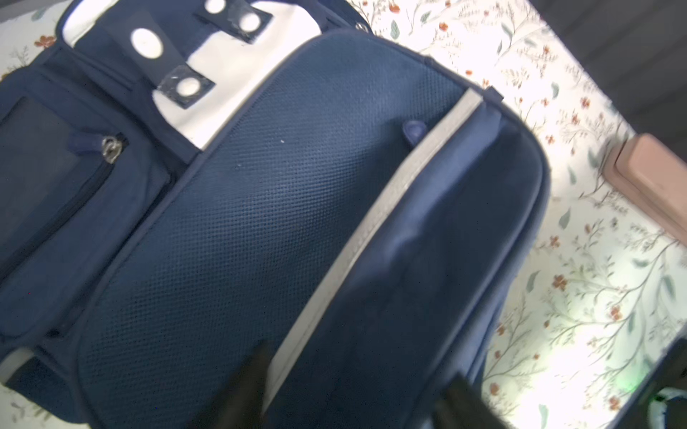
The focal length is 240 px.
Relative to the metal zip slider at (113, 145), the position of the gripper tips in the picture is lower.
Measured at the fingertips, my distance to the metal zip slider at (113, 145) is 17.2 centimetres.
